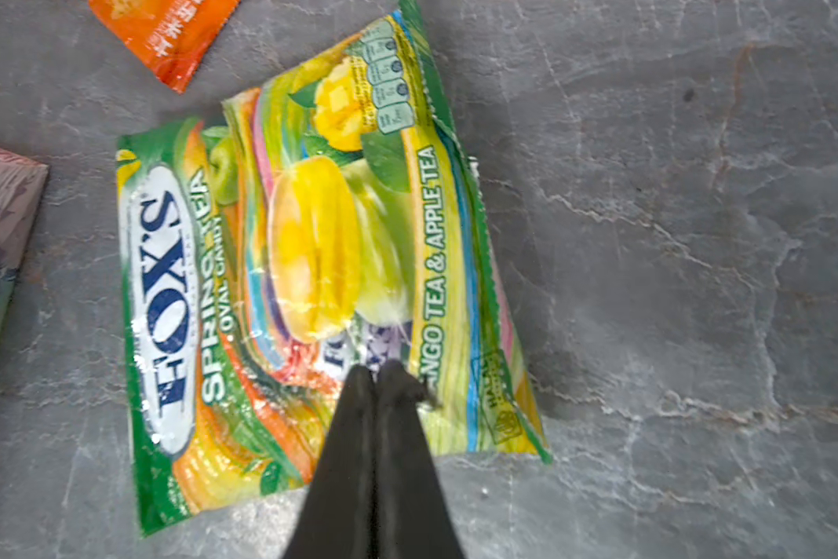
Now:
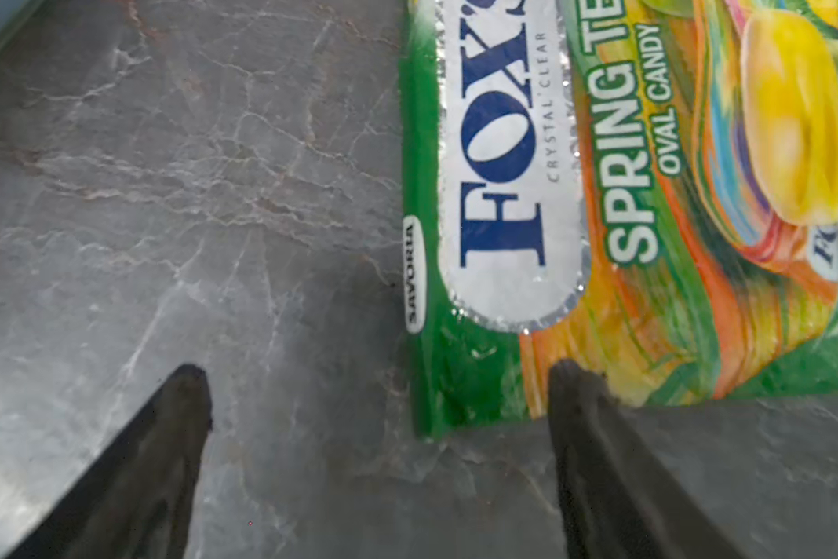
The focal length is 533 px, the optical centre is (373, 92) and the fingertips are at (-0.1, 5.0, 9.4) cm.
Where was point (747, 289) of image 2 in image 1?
[282, 401]
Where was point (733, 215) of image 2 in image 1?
[265, 350]
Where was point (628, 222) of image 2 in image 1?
[210, 372]
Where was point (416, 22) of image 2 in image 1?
[121, 257]
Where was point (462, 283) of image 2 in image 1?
[160, 428]
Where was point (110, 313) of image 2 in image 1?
[54, 473]
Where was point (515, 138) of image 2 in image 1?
[178, 319]
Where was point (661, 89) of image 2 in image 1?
[221, 266]
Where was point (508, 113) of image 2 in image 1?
[173, 302]
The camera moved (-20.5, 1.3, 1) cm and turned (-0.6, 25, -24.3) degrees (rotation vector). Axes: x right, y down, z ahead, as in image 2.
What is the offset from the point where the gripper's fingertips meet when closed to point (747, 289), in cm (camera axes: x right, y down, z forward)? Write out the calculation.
Same point in image 1: (282, 401)
Lens distortion: small
With the camera's turn undone = (282, 401) rotated by (0.6, -25, 24.3) degrees = (-153, 336)
Parallax in x = -153 - 747 = -900 px
Pixels from centre = -153 - 373 = -526 px
Depth = (focal length * move right - pixels from centre * move ahead) / parallax = (533 * (-20.5) - (-526) * 1) / (-900) = (-10926.5 - (-526)) / (-900) = -10400.5 / (-900) = 11.6 cm
Right of the camera: about 8.1 cm
Down from the camera: about 4.0 cm
From the fingertips = (right, down, depth) - fingertips = (8.1, 4.0, 11.6) - (-0.1, 5.0, 9.4) = (8.2, -1.0, 2.2) cm
Is that point where the fingertips would close? no
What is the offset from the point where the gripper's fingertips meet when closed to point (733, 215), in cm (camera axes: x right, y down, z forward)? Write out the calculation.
Same point in image 1: (265, 350)
Lens distortion: small
With the camera's turn undone = (265, 350) rotated by (0.6, -25, 24.3) degrees = (-148, 270)
Parallax in x = -148 - 733 = -881 px
Pixels from centre = -148 - 373 = -521 px
Depth = (focal length * move right - pixels from centre * move ahead) / parallax = (533 * (-20.5) - (-521) * 1) / (-881) = (-10926.5 - (-521)) / (-881) = -10405.5 / (-881) = 11.8 cm
Right of the camera = (x - centre x) * depth / focal length = (733 - 373) * 11.8 / 533 = 8.0 cm
Down from the camera = (y - centre y) * depth / focal length = (215 - 92) * 11.8 / 533 = 2.7 cm
From the fingertips = (right, down, depth) - fingertips = (8.0, 2.7, 11.8) - (-0.1, 5.0, 9.4) = (8.1, -2.3, 2.4) cm
Is that point where the fingertips would close? no
